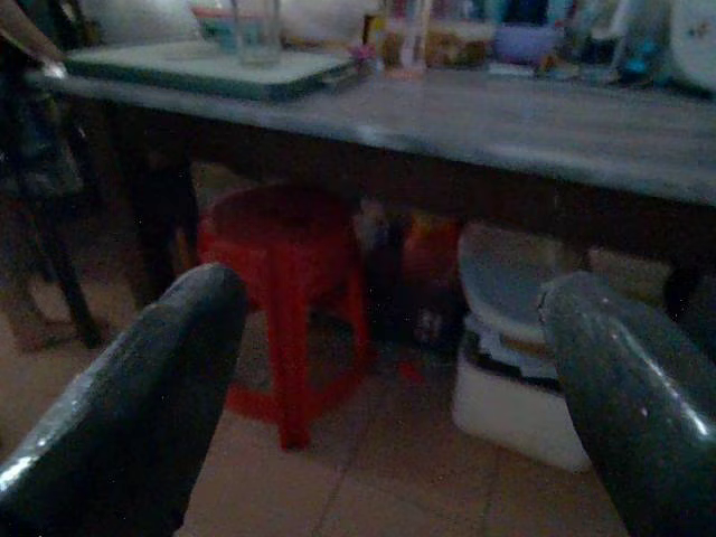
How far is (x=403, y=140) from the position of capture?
0.456 m

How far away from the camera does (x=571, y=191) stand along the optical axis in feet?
1.408

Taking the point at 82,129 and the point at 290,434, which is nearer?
the point at 82,129

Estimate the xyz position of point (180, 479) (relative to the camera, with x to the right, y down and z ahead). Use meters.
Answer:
(-0.028, 0.034, 0.071)

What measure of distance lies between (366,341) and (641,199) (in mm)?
654

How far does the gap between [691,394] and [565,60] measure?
0.865 m

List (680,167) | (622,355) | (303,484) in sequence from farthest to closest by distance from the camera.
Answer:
1. (303,484)
2. (680,167)
3. (622,355)

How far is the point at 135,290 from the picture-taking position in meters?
0.837

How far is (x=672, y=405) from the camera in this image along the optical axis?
0.061 m

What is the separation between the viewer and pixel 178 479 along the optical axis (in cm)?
7.1

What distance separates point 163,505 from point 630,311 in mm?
80

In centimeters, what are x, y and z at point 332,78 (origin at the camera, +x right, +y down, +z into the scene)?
(-3.4, -25.3, 61.7)

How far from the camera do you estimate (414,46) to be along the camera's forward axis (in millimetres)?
738

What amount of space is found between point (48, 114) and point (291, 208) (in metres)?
0.541

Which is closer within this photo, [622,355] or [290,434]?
[622,355]

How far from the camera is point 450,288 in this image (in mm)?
1017

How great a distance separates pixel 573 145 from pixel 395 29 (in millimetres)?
413

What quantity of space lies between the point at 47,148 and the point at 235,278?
104.7 cm

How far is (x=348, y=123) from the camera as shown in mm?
473

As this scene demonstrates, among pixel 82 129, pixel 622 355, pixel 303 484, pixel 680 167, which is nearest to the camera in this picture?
pixel 622 355

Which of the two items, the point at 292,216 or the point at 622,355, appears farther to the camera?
the point at 292,216

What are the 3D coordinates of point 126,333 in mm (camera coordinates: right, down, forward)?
(-35, 11, 69)

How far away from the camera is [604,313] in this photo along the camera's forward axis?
0.254 ft
